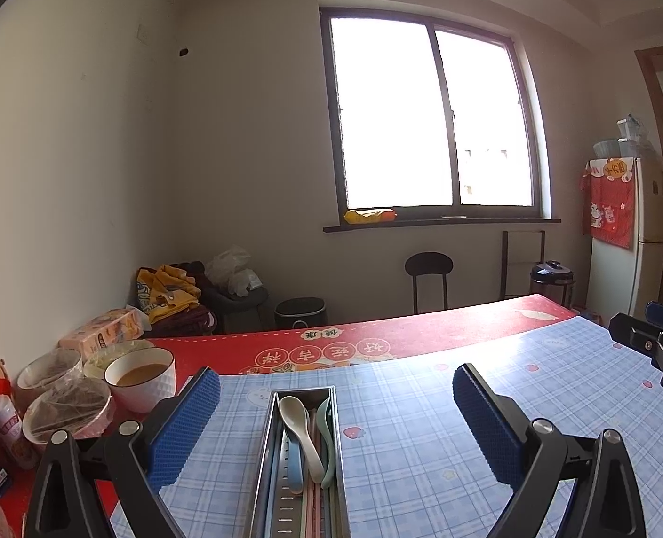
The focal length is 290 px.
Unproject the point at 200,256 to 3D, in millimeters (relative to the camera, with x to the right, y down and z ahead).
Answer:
(-652, -69, 1339)

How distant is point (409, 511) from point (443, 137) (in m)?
1.71

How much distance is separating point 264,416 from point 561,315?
753 millimetres

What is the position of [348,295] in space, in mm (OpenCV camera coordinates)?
(86, 130, 1434)

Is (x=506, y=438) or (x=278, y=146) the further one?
(x=278, y=146)

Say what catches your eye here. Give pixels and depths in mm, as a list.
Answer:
- stool [429, 264]: 1362 mm
- green spoon [326, 437]: 316 mm
- blue spoon [294, 465]: 271 mm
- blue checked tablecloth [412, 441]: 317 mm
- long steel utensil tray [261, 484]: 248 mm
- white spoon [300, 430]: 330 mm

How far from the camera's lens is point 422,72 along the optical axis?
1.38 m

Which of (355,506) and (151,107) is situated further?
(151,107)

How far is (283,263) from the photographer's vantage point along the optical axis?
1.39m

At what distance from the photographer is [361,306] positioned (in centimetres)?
144.8

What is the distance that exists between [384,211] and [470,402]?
52.90 inches

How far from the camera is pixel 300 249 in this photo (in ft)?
4.54

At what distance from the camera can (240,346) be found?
64.3cm

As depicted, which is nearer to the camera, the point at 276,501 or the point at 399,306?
the point at 276,501

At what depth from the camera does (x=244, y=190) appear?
1319 mm

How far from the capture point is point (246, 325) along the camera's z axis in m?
1.30

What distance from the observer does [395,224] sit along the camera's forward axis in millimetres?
1386

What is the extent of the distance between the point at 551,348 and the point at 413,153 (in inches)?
51.33
